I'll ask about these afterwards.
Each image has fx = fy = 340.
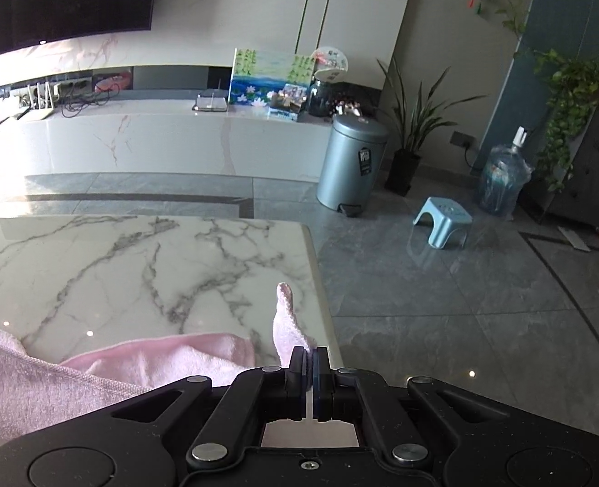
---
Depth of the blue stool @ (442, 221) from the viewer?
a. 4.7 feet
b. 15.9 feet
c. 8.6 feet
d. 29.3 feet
a
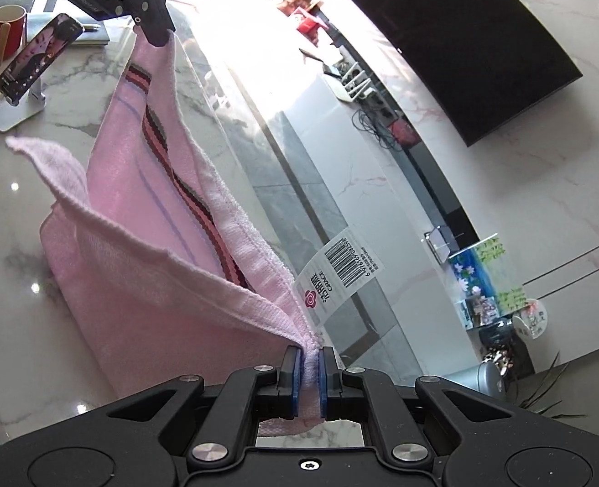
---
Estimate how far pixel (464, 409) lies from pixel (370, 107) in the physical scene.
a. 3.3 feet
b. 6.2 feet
b
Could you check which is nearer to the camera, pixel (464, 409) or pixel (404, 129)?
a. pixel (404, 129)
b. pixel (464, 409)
b
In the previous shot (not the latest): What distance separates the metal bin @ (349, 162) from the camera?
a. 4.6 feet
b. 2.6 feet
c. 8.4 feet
a
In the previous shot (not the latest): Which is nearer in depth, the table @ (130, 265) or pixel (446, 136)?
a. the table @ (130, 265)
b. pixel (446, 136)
a
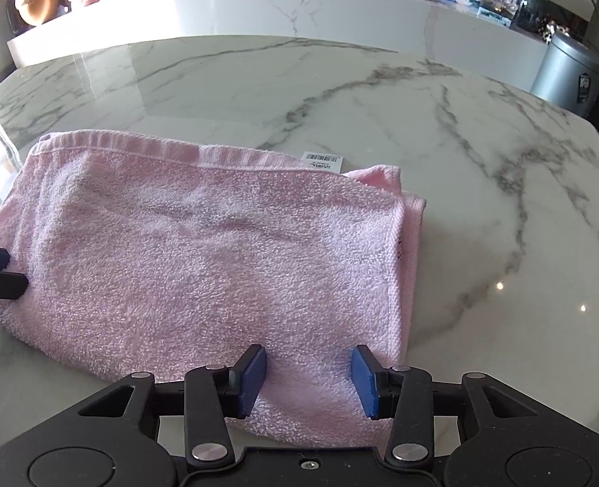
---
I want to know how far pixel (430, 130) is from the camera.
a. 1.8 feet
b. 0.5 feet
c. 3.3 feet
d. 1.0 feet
d
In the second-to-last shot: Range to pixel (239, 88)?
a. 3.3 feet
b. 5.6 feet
b
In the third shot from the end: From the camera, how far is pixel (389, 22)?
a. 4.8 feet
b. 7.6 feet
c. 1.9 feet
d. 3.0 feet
a
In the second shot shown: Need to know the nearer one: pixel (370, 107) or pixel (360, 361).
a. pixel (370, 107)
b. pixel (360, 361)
b
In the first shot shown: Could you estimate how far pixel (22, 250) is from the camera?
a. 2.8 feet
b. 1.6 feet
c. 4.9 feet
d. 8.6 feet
b
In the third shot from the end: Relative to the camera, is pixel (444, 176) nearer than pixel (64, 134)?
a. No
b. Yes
a
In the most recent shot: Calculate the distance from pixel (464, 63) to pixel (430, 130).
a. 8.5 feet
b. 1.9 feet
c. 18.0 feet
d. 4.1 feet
d
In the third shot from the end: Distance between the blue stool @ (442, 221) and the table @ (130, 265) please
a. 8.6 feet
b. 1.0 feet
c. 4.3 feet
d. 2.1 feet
c
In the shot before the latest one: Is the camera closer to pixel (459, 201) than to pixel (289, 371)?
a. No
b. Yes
a
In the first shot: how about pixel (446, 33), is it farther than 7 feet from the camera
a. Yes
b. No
b
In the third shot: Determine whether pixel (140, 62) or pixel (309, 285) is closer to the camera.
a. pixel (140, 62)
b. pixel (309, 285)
b
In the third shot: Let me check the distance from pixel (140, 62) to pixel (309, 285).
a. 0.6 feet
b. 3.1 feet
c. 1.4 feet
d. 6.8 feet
c
